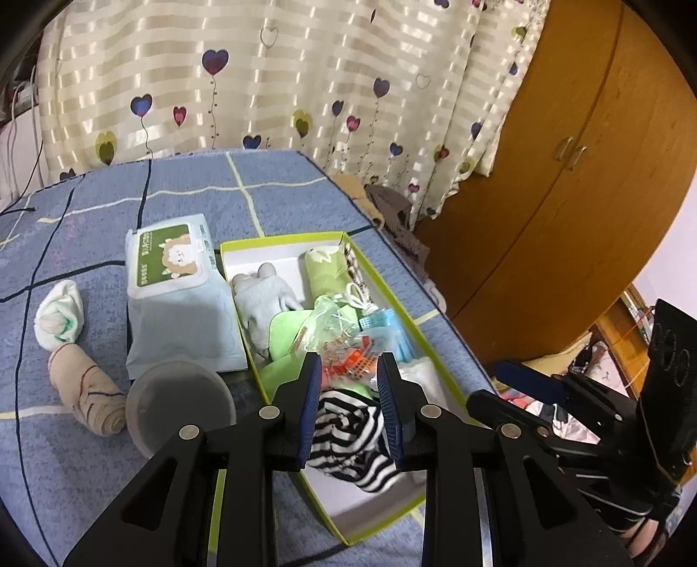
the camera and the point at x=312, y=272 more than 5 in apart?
Yep.
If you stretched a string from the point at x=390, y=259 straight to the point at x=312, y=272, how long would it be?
12.8 cm.
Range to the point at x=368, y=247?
36.6 cm.
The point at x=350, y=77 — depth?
50.0 cm.
